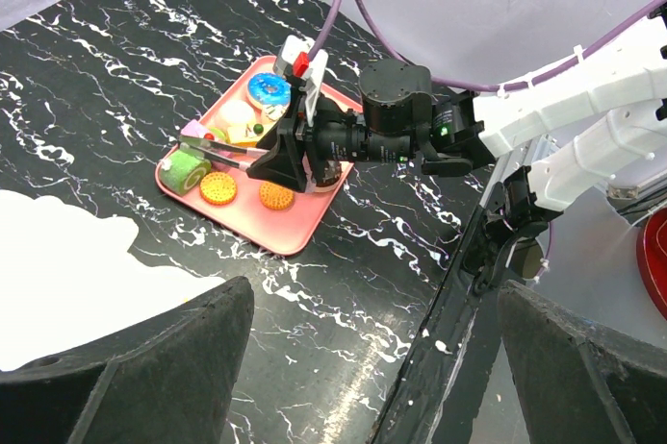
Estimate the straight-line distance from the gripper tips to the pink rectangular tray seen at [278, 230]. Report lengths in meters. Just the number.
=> 0.45
